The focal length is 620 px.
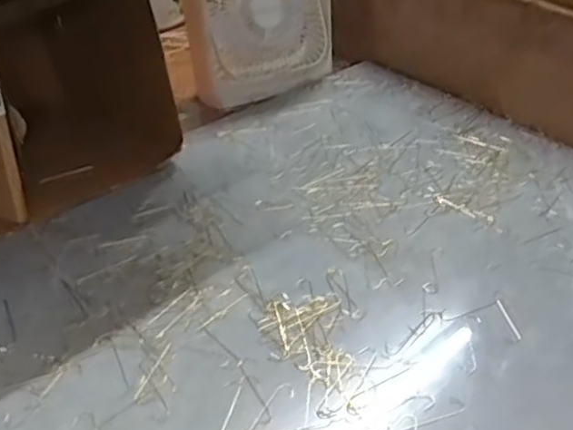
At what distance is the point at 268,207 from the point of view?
65.3 cm

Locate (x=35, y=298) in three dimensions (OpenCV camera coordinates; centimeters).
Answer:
(-20.5, 7.4, 55.9)

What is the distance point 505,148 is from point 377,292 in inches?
12.50

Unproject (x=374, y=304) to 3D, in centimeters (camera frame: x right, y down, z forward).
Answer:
(7.6, 7.8, 52.4)

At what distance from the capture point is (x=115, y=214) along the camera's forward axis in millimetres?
651

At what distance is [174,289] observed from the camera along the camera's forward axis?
559mm

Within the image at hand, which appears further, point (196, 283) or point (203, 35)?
point (203, 35)

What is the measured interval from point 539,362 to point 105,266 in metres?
0.388

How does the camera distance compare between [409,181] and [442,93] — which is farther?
[442,93]

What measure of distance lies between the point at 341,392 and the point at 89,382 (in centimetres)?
18.6

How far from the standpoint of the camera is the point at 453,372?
0.453 meters

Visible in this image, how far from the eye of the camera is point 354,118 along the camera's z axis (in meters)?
0.810

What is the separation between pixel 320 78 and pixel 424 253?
0.403 meters

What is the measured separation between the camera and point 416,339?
19.24 inches

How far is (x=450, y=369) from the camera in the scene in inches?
17.93

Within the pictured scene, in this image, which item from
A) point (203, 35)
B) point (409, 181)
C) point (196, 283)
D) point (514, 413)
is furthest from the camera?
point (203, 35)

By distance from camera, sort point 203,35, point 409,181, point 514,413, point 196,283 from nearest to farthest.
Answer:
point 514,413 < point 196,283 < point 409,181 < point 203,35

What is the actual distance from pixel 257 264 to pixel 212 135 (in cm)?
25.7

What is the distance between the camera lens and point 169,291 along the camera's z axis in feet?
1.828

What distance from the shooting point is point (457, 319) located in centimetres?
50.2

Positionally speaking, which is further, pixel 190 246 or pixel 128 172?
pixel 128 172

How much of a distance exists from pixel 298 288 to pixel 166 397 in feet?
0.486

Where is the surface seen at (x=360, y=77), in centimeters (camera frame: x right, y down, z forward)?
(11.0, -19.2, 91.1)
